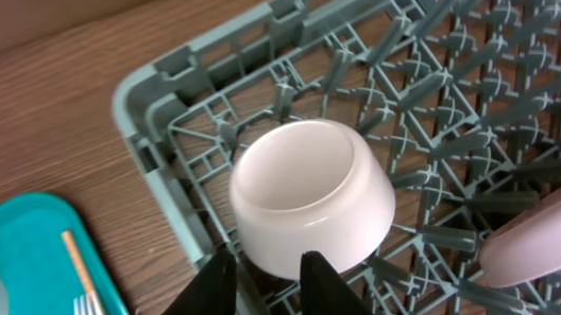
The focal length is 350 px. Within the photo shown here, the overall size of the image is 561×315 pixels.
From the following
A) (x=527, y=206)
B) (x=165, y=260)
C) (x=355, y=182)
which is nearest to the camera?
(x=355, y=182)

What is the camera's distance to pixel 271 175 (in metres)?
0.228

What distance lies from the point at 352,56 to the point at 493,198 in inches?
6.73

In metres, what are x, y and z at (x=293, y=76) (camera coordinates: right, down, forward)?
(0.013, -0.080, 0.338)

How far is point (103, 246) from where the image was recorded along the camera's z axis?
1.032 feet

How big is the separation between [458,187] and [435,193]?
0.078ft

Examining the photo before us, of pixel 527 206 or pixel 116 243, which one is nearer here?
pixel 527 206

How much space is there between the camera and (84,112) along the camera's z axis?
0.333 metres

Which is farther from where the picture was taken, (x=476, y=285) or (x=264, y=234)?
(x=476, y=285)

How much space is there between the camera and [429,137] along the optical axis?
0.331 meters

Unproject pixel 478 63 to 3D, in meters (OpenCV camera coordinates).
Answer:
(0.180, -0.086, 0.315)

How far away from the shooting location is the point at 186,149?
1.073 ft

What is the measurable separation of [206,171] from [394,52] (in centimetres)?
21.7

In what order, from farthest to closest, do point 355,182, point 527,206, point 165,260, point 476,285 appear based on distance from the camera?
point 165,260
point 476,285
point 527,206
point 355,182

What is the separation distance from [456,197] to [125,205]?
0.987 ft

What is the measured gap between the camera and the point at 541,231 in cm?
17.7

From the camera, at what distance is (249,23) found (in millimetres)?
253

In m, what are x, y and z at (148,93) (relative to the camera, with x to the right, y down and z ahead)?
(-0.101, -0.049, 0.257)

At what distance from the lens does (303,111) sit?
0.338m

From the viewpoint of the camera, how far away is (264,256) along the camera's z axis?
226 mm

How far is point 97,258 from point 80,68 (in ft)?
0.624

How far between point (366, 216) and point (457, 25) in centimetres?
24.2

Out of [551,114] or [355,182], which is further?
[551,114]
